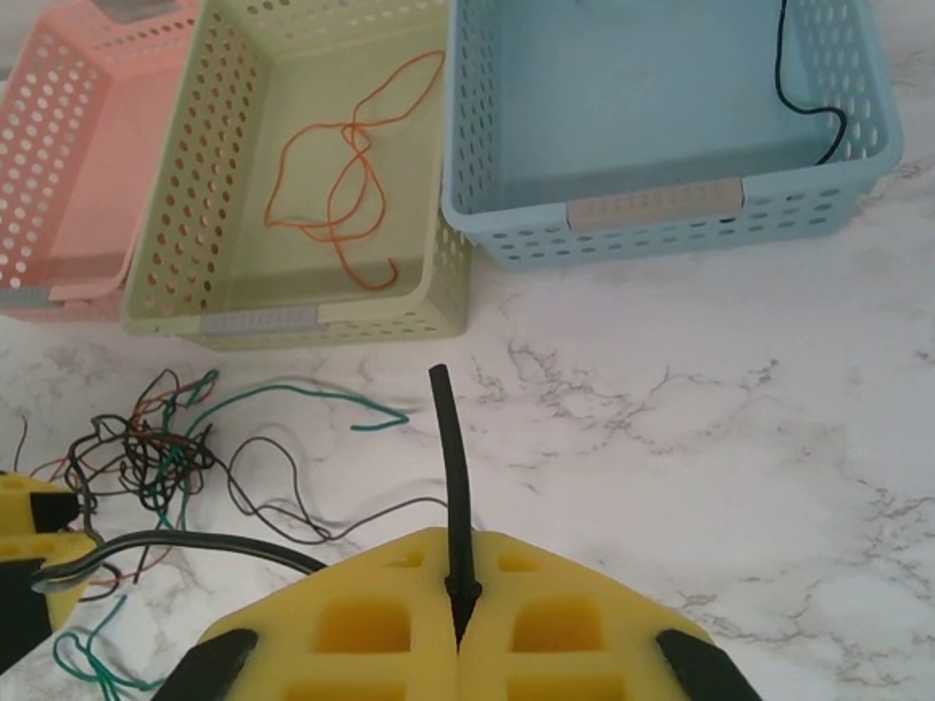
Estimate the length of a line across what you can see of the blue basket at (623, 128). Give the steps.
Actual span: about 21.5 cm
Edge pixels: (450, 98), (893, 98)
Span in the image = 893 - 450 = 443 px
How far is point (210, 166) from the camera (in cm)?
47.3
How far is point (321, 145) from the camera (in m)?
0.50
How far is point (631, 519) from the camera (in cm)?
32.9
